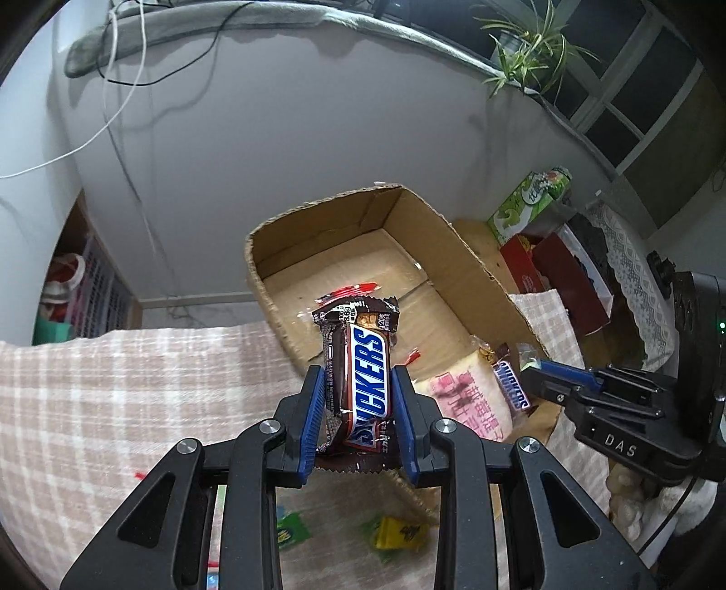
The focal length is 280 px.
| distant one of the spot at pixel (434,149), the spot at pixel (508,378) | spot at pixel (434,149) |
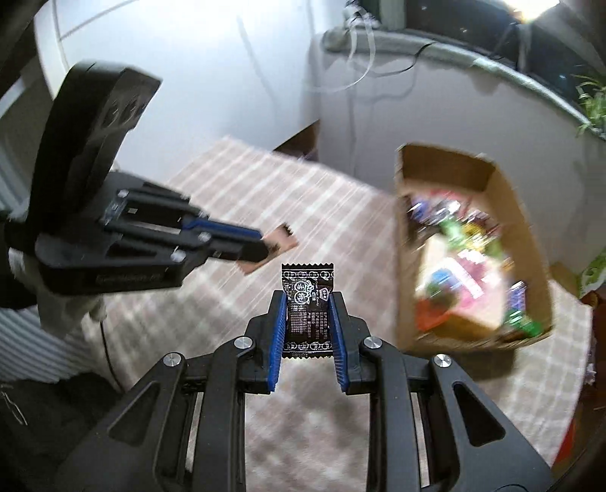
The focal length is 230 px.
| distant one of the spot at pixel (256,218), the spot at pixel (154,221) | spot at pixel (256,218) |
